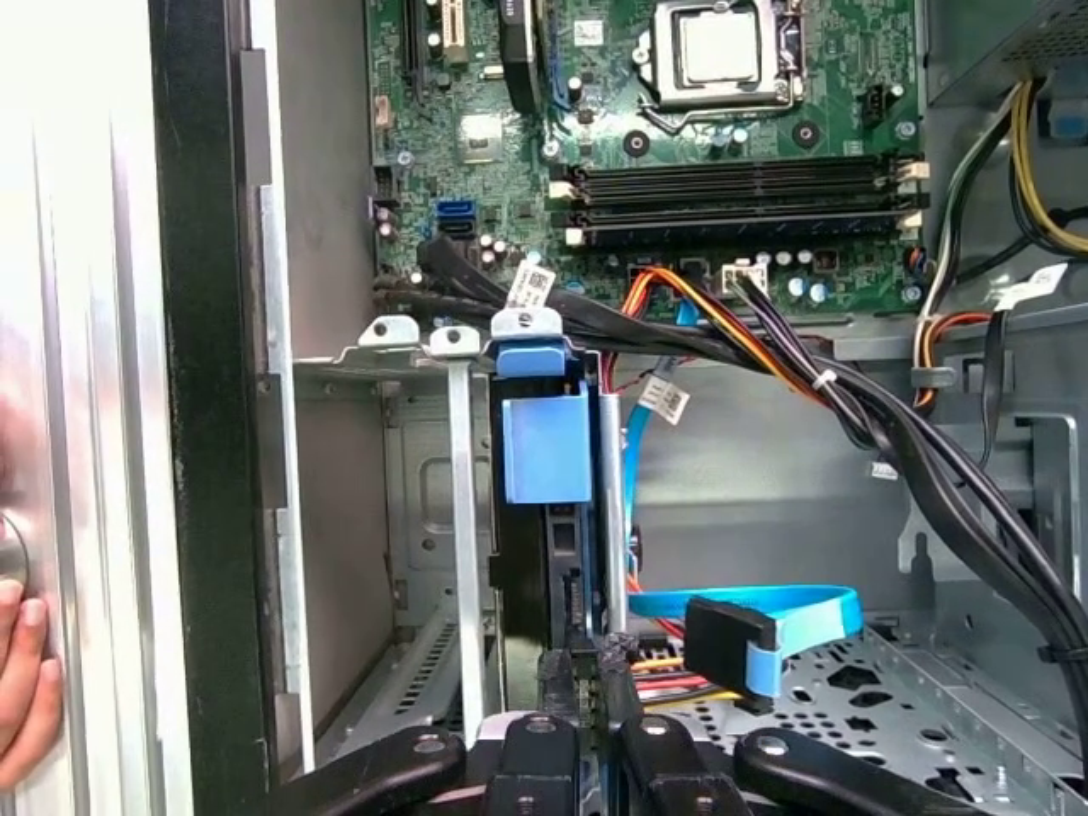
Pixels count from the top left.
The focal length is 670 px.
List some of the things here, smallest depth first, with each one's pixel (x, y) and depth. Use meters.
black RAM slot: [648, 230]; 0.278 m
black RAM slot: [900, 208]; 0.278 m
green motherboard: [561, 184]; 0.284 m
black RAM slot: [874, 164]; 0.287 m
black RAM slot: [815, 191]; 0.289 m
black RAM slot: [787, 175]; 0.292 m

